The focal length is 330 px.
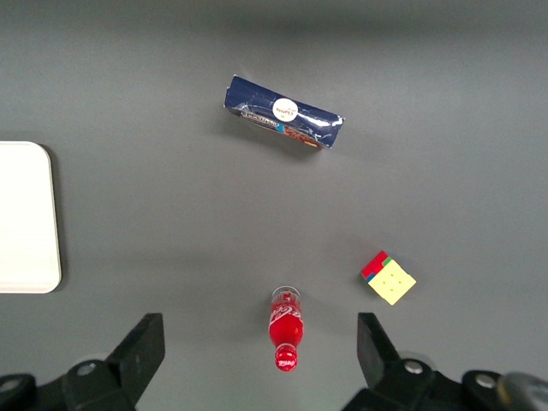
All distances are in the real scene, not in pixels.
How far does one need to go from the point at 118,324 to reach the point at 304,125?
49.3cm

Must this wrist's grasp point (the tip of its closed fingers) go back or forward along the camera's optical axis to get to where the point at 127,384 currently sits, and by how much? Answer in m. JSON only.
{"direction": "back", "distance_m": 0.045}

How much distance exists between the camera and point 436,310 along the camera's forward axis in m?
0.602

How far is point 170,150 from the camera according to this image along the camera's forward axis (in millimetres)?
559

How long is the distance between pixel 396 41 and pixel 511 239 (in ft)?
1.313

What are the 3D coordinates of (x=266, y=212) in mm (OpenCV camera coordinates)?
(-20, 12, 575)

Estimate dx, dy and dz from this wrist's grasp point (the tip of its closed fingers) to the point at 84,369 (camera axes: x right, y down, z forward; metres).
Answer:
(-0.048, -0.004, -0.058)

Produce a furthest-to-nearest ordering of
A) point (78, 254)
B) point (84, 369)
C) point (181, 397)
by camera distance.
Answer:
point (181, 397) → point (78, 254) → point (84, 369)

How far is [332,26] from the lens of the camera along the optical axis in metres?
0.531

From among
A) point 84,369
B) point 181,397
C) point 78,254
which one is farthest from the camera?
point 181,397

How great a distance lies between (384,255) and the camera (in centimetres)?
56.4

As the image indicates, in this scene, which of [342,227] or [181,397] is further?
[181,397]

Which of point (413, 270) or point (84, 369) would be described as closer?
point (84, 369)

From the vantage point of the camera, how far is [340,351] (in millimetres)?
614

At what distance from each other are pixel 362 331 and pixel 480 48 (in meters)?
0.587

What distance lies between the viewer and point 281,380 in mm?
622

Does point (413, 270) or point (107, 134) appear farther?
point (413, 270)

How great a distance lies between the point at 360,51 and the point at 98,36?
429 millimetres

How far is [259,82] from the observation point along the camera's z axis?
0.543 meters

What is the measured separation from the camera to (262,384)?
0.623m

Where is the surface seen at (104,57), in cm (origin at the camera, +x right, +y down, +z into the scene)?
(-28.4, -24.4, 53.7)

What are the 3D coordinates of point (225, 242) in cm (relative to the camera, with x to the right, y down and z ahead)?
(-9.2, 6.5, 58.2)

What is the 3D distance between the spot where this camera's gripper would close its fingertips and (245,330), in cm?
48.7

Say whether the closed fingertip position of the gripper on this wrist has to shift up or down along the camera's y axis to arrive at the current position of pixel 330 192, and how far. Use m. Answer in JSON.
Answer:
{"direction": "up", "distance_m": 0.077}

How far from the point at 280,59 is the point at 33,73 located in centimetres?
40.8

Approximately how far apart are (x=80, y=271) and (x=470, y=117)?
2.398 feet

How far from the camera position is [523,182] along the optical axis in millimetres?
568
